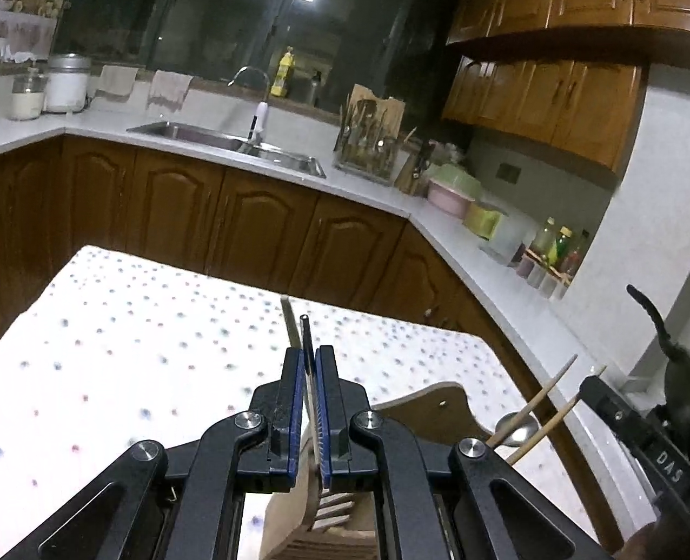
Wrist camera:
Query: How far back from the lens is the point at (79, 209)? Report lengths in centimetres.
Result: 101.0
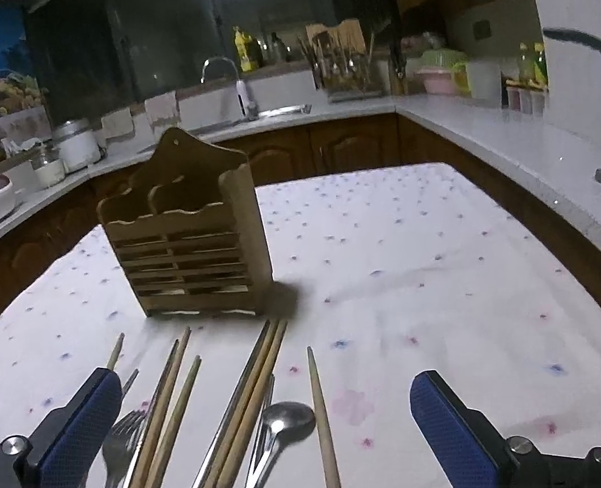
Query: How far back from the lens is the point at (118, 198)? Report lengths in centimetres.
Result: 32.8
